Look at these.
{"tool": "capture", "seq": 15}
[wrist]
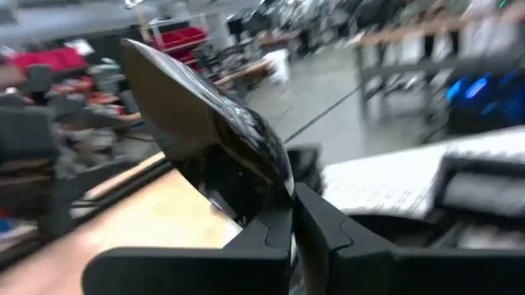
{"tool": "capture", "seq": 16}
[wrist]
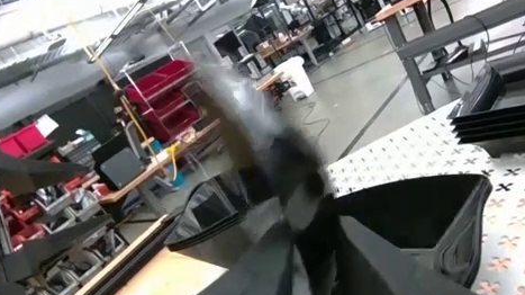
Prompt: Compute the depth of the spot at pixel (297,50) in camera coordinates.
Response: About 5.77 m

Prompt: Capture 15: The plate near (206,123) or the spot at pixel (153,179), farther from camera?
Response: The spot at pixel (153,179)

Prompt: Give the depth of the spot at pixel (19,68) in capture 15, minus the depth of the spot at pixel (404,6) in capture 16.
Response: -0.74 m

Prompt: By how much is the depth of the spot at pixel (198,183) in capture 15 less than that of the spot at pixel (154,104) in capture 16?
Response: 4.64 m

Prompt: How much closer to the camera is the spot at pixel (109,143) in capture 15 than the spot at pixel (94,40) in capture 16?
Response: 2.92 m

